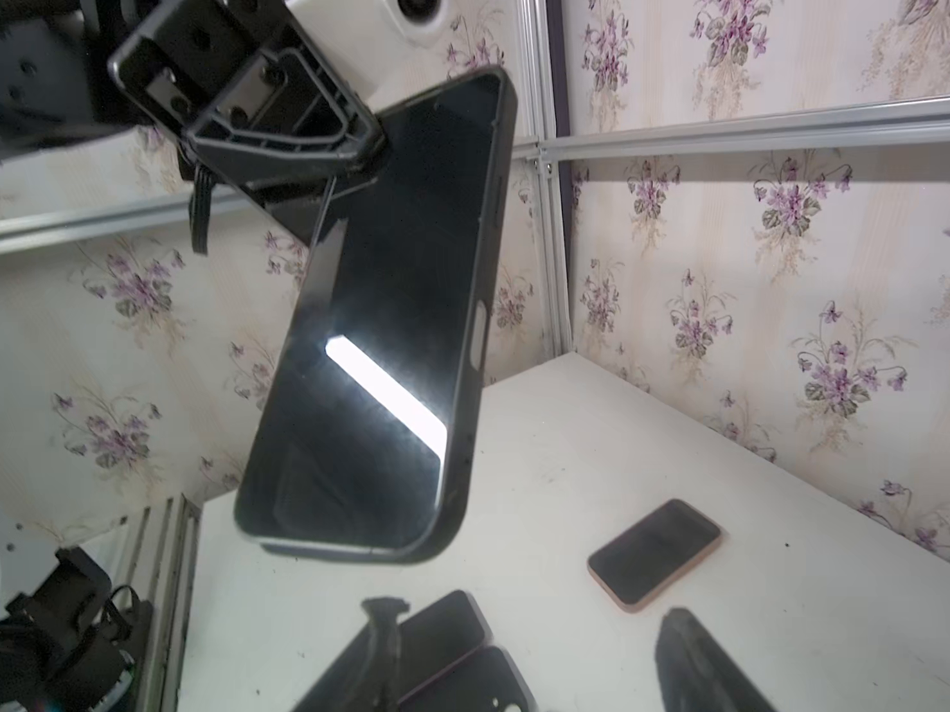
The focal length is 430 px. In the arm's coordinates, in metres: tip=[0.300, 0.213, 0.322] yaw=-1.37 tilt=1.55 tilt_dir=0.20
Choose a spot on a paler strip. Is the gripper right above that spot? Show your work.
Paler strip: pixel (328, 547)
Where the gripper would land: below the image
Error right in the image ≈ -0.045 m
Error up in the image ≈ 0.015 m
Image right, in the arm's axes = (cos(yaw), sin(yaw)) = (cos(-1.37), sin(-1.37)) = (0.199, -0.980)
Image up, in the arm's axes = (-sin(yaw), cos(yaw)) = (0.980, 0.199)
Move = error right × image right + error up × image up = -0.045 × (0.199, -0.980) + 0.015 × (0.980, 0.199) = (0.006, 0.047) m
Goal = tip + move = (0.300, 0.213) + (0.006, 0.047) = (0.306, 0.260) m
Distance to move = √(0.006² + 0.047²) = 0.047 m
Lined up (within 0.02 m)? 0.047 ≥ 0.02, so no
